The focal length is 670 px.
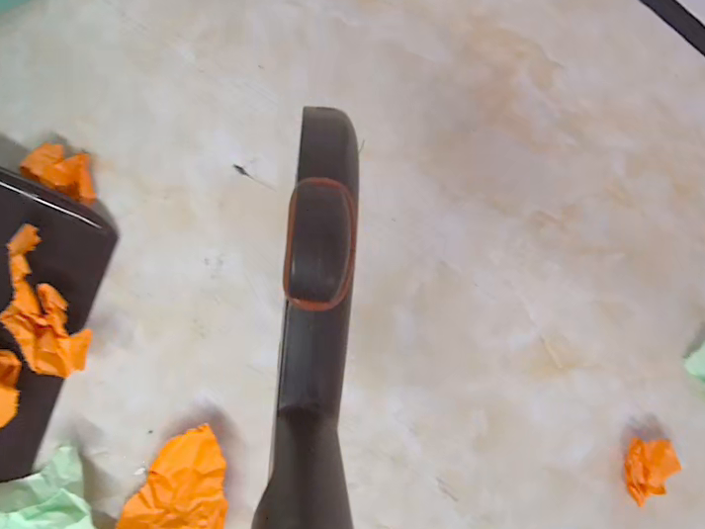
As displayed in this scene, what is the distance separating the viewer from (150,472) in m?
0.37

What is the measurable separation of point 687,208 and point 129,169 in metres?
0.41

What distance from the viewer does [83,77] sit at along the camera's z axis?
1.292 feet

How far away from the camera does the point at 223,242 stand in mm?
405

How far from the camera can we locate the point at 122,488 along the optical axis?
1.202ft

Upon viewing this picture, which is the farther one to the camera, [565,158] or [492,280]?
[565,158]

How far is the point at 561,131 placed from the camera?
1.633 feet

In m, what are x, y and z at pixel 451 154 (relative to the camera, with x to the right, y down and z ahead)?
(0.066, -0.070, 0.466)

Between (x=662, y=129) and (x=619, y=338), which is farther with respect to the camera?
(x=662, y=129)

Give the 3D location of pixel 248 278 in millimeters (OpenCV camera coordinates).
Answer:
(-65, 8, 407)

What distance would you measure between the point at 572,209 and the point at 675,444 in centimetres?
17.6

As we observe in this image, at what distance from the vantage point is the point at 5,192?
356 millimetres

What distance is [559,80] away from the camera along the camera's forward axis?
504mm

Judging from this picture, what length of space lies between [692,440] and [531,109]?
25.4cm

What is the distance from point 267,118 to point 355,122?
2.33 inches

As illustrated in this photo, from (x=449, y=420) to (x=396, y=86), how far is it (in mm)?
212

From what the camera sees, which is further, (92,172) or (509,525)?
(509,525)

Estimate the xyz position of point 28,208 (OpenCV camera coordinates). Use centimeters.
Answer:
(-18.1, -2.9, 36.1)

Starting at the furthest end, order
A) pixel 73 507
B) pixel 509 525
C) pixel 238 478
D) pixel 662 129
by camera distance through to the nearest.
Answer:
pixel 662 129
pixel 509 525
pixel 238 478
pixel 73 507

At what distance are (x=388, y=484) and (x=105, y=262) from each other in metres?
0.21

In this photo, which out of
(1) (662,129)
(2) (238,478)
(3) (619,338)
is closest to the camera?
(2) (238,478)

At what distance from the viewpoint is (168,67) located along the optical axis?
41.1cm

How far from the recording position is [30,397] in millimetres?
355
